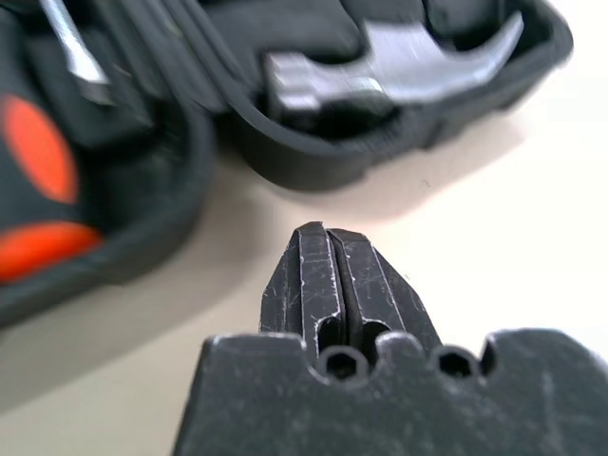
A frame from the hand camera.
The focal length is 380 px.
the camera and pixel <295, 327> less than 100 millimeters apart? Yes
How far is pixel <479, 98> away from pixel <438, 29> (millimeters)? 38 millimeters
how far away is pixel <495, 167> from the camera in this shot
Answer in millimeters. 142 millimeters
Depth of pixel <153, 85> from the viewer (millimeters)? 108 millimeters
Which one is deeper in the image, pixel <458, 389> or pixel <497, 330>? Pixel <497, 330>
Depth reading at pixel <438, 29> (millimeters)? 140 millimeters
